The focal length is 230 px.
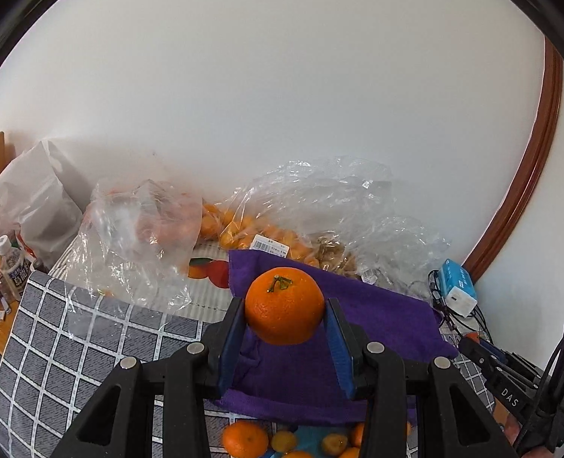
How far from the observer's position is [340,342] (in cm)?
7.8

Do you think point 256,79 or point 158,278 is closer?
point 158,278

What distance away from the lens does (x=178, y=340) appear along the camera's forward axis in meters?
0.210

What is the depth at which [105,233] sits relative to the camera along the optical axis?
228mm

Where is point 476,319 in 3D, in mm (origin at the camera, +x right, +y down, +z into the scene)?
(524, 231, 422)

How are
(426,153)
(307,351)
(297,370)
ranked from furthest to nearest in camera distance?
(426,153) > (307,351) > (297,370)

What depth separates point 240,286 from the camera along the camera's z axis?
0.257 m

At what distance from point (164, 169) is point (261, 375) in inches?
14.59

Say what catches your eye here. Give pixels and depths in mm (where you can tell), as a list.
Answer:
- bottle [14,266]
- large orange [284,304]: 98 mm
- purple towel [382,315]: 334 mm

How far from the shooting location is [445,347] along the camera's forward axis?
258 millimetres

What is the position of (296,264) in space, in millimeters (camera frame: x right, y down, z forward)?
(21, 51, 328)

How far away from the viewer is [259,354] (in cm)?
22.8

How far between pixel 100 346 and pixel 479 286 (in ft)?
2.889

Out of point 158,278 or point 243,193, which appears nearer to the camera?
point 158,278

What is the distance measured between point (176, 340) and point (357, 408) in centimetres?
21.8

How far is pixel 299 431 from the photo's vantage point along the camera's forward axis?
16.6cm

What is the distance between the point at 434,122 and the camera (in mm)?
350

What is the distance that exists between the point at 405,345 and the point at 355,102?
408 mm
